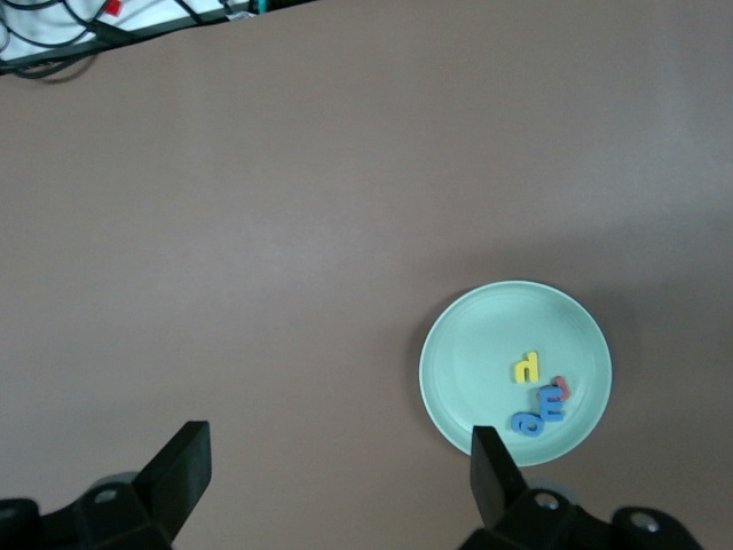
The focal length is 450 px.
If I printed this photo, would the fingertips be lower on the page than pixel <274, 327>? yes
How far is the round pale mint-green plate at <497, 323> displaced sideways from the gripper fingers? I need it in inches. 5.8 to the right
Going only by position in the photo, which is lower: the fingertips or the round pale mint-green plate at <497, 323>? the fingertips
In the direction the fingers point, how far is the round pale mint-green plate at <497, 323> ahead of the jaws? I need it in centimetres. 31.9
